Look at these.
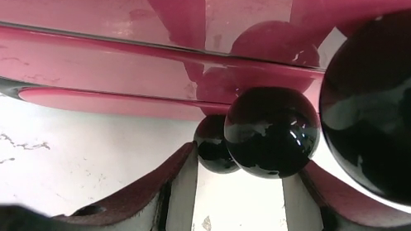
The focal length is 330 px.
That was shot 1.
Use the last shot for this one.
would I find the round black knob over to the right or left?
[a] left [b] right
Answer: [b] right
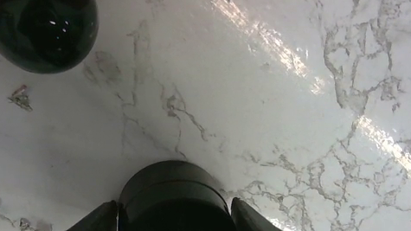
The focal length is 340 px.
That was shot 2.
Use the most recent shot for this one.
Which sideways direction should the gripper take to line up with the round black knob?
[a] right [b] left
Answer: [b] left
